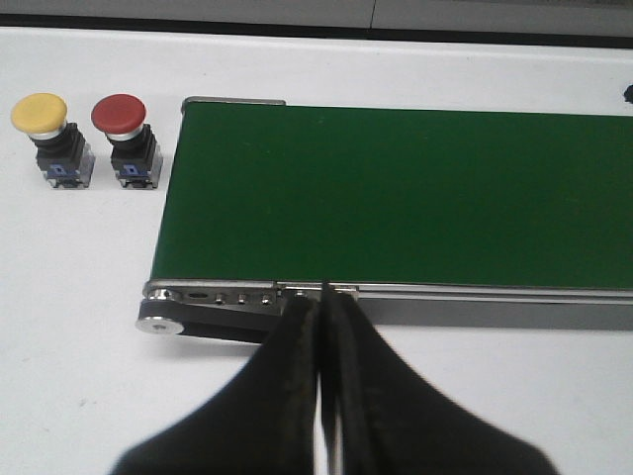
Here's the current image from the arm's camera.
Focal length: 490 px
How far is the fingertip position from the yellow button at x=41, y=113? Tell me briefly. Answer: 33.1 centimeters.
How much does the wrist need to advance for the fingertips to be even with the red button at x=120, y=113? Tell me briefly. Answer: Looks like 27.0 centimeters.
In which direction and by how much should the end effector translate sideways to align with the red button at x=120, y=113? Answer in a sentence. Answer: That's 14.1 centimeters to the left.
